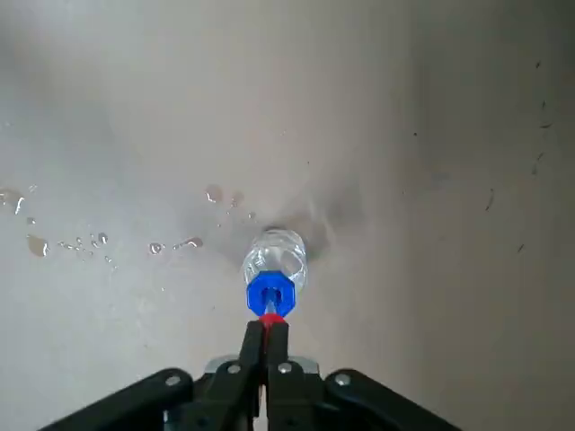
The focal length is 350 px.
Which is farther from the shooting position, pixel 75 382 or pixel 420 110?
pixel 75 382

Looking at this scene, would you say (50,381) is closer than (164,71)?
No

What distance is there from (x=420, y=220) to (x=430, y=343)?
134 mm

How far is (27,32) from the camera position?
319 mm

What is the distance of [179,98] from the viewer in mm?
325

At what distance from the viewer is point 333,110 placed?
12.70 inches

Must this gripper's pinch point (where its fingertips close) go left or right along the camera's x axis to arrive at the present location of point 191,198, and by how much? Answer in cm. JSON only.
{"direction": "left", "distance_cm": 8.7}

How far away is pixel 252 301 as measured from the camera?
0.245m

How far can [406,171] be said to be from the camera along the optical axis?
0.331 m

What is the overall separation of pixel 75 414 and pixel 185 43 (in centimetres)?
31.2

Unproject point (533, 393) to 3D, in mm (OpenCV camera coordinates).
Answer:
(262, 190, 371)

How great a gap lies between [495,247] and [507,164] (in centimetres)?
8.1

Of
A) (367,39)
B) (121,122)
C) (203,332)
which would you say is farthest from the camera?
(203,332)

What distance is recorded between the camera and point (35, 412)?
396 mm

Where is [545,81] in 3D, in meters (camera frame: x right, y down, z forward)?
(0.232, -0.123, 0.312)

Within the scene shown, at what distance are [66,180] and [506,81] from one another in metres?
0.429

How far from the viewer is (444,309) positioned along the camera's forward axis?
35.6cm

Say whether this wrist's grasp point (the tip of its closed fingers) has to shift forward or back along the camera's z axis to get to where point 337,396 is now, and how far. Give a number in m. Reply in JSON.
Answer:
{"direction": "back", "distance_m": 0.059}

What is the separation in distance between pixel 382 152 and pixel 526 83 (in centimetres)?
14.2

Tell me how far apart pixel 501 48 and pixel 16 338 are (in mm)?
570

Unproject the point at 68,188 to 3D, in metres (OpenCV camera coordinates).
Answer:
(-0.220, -0.029, 0.345)

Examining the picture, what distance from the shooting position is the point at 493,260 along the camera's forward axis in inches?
13.57

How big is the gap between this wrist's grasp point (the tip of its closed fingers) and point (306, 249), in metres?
0.196

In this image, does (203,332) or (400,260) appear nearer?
(400,260)

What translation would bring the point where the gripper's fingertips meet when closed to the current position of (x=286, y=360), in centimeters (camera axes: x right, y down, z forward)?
(0.8, -0.8, -4.3)

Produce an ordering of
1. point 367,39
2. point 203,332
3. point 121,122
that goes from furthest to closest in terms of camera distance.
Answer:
1. point 203,332
2. point 121,122
3. point 367,39

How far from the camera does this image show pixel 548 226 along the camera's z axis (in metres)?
0.336
